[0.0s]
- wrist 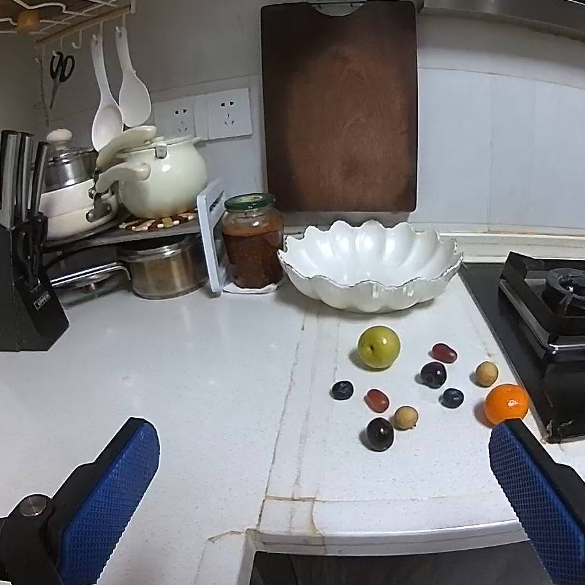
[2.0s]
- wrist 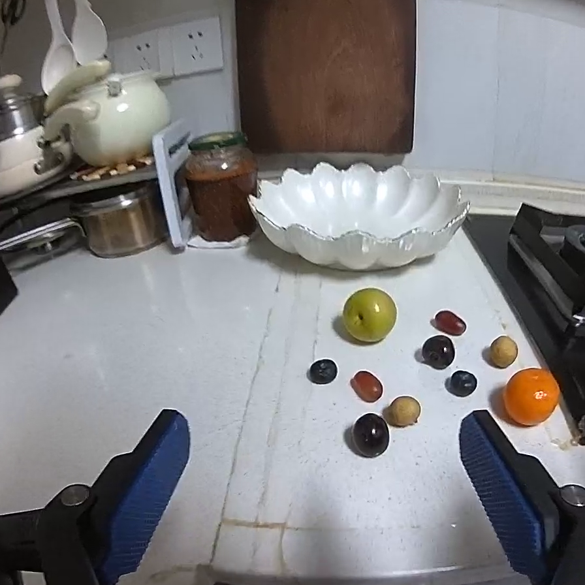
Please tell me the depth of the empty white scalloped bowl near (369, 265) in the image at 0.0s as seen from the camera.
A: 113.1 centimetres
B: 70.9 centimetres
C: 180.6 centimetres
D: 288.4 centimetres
B
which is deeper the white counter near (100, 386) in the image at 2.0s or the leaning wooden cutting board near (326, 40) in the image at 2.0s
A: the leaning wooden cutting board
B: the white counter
A
